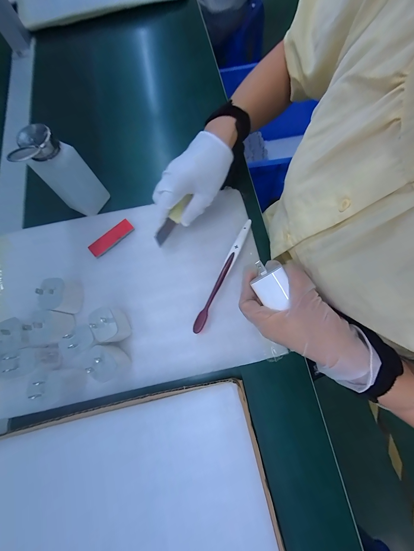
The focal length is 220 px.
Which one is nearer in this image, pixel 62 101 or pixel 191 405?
pixel 191 405

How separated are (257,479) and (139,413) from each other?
0.157 metres

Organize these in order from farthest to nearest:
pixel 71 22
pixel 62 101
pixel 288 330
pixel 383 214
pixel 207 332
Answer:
pixel 62 101
pixel 71 22
pixel 207 332
pixel 288 330
pixel 383 214

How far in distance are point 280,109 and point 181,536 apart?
590 millimetres

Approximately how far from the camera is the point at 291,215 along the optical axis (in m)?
0.260

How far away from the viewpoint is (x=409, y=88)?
152mm

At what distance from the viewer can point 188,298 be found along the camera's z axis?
31.8cm

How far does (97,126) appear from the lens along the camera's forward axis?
762mm

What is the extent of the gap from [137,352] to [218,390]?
0.388 ft

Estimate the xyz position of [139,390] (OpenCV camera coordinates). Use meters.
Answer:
(-0.088, 0.150, 0.286)

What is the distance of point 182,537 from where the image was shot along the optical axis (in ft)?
0.793

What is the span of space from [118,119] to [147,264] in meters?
0.748

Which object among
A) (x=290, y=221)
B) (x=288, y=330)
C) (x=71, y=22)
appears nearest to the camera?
(x=288, y=330)

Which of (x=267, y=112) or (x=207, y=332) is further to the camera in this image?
(x=267, y=112)

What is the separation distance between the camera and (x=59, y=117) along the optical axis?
25.63 inches

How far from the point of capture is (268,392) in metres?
0.285

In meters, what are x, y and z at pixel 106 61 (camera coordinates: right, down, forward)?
(-0.268, -0.571, 0.587)

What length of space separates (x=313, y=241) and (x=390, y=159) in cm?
9.0

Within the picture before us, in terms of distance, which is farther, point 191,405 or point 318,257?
point 191,405

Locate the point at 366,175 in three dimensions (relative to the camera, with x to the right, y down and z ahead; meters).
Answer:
(0.133, -0.084, 0.184)

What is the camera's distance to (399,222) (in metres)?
0.166

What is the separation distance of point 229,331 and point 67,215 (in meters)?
0.365

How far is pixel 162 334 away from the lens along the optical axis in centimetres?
30.3
